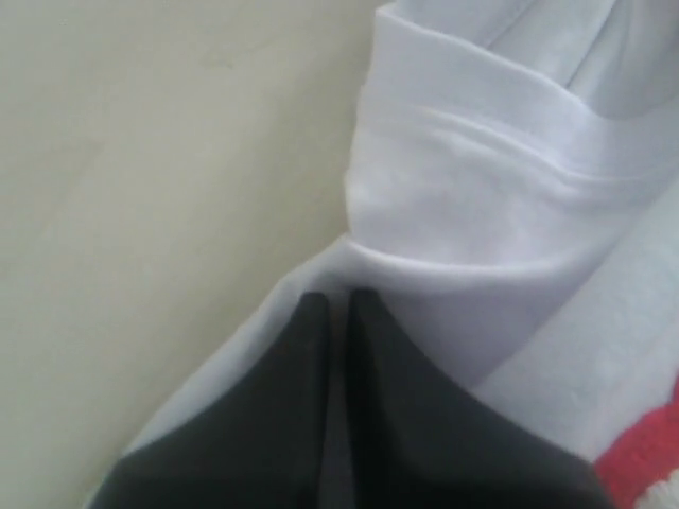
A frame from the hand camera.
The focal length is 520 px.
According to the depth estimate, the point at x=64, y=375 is 11.9 centimetres from the camera.
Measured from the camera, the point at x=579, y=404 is 12.5 centimetres away.
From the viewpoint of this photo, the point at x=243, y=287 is 12.6 centimetres away.
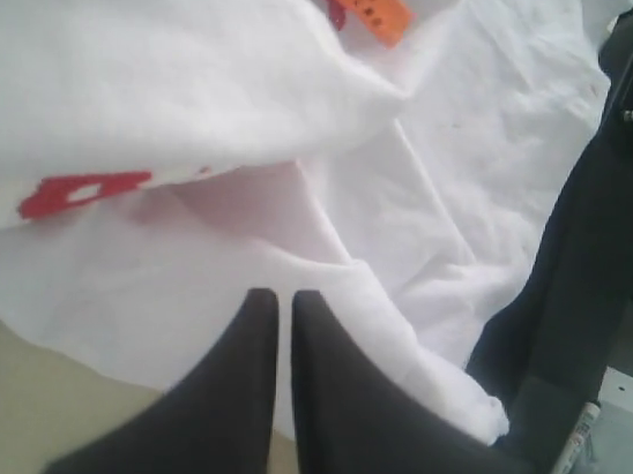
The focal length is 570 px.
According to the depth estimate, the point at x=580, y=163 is 37.8 centimetres from the camera.
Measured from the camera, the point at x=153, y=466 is 5.5 centimetres away.
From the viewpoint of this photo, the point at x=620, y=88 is 38.3 centimetres away.
